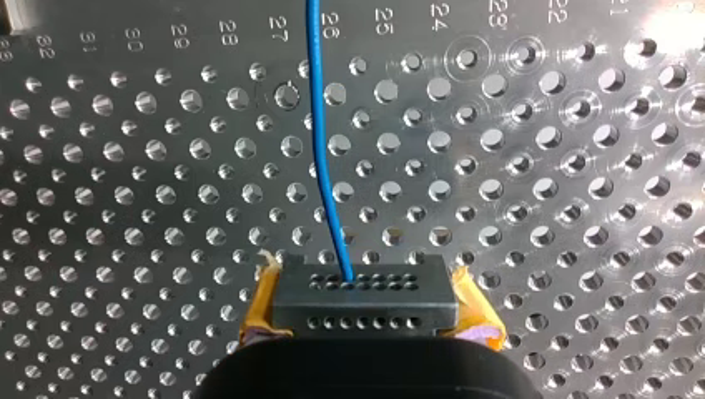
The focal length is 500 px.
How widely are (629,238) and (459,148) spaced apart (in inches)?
2.97

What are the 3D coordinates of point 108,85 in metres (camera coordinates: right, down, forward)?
(-0.102, -0.053, 0.208)

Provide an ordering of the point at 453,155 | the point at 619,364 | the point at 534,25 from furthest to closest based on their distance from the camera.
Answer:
the point at 619,364 > the point at 453,155 > the point at 534,25

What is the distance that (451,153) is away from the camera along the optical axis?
196 millimetres

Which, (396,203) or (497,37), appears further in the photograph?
(396,203)

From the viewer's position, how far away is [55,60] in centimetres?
20.8

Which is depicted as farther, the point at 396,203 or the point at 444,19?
the point at 396,203

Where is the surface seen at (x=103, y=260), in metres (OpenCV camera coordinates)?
(-0.120, 0.022, 0.240)

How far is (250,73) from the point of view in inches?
7.76

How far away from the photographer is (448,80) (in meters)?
0.187

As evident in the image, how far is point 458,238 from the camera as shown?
20.8cm

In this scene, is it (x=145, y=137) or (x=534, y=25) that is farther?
(x=145, y=137)

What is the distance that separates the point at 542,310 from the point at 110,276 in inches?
7.93

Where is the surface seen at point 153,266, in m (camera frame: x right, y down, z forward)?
(-0.095, 0.025, 0.237)

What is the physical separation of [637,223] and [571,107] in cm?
5.4

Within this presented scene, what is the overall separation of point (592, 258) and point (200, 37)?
0.585 feet

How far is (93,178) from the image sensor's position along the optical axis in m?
0.225

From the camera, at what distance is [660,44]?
17.1 cm

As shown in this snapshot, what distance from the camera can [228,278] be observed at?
0.235 metres

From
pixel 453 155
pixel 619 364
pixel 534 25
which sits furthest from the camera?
pixel 619 364

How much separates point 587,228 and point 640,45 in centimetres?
6.9

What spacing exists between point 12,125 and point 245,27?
0.388ft

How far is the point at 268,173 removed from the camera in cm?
21.3
